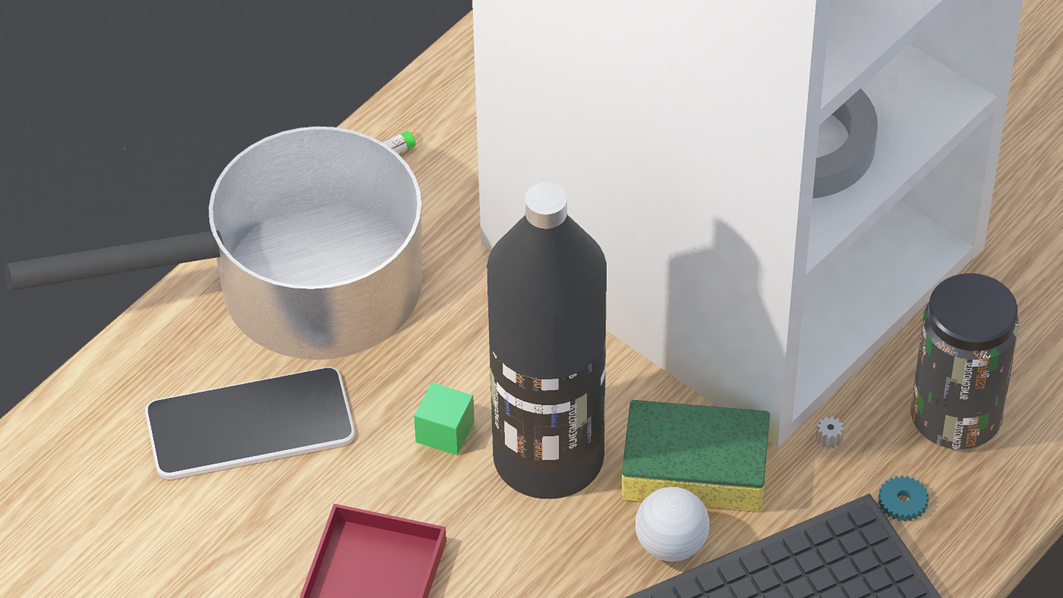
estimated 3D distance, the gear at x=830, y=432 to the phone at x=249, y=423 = 0.46 m
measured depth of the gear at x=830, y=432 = 2.53 m
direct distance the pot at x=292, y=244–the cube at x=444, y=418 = 0.24 m
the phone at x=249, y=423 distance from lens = 2.55 m
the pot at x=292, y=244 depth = 2.67 m
